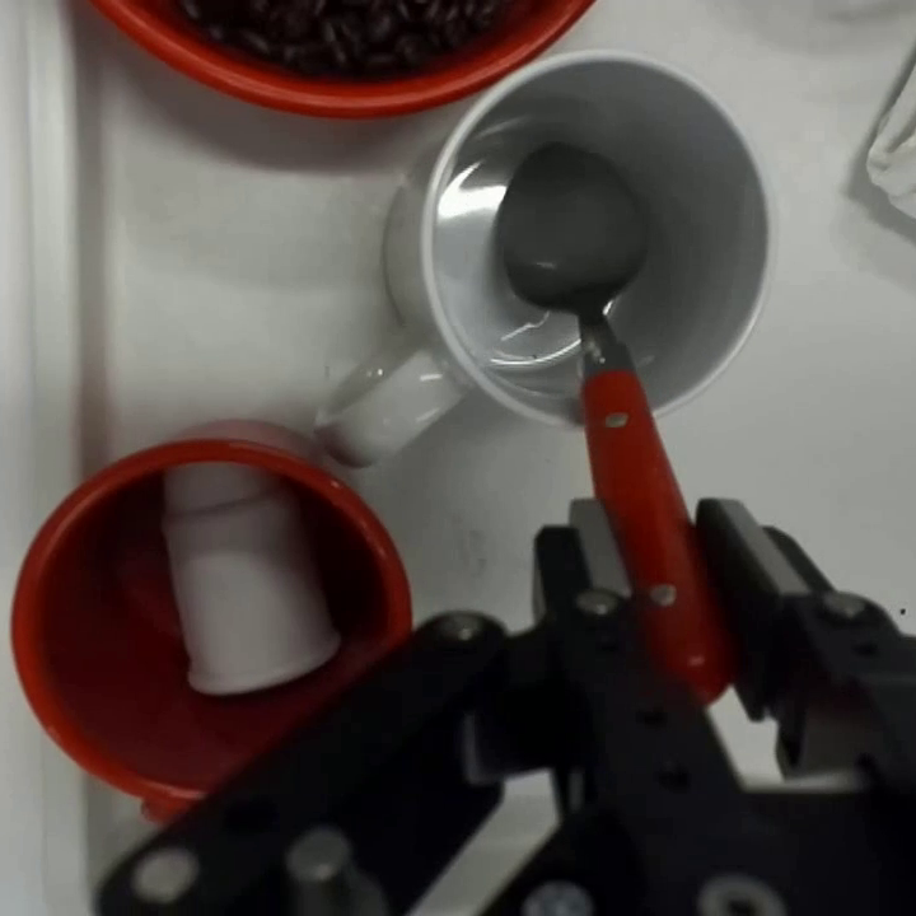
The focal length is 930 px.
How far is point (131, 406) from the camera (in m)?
0.291
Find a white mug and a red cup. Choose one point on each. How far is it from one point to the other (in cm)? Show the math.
White mug: pixel (599, 99), depth ≈ 22.8 cm
Red cup: pixel (163, 739), depth ≈ 24.5 cm
Difference in the image plane ≈ 19.7 cm
Depth difference = 24.5 - 22.8 = 1.7 cm
Distance = sqrt(difference in the image plane^2 + depth difference^2) = sqrt(19.7^2 + 1.7^2) = 19.8 cm
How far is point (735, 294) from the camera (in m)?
0.224
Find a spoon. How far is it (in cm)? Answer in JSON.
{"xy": [570, 220], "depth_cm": 25.8}
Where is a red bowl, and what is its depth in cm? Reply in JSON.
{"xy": [327, 97], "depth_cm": 24.3}
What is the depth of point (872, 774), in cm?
9.5
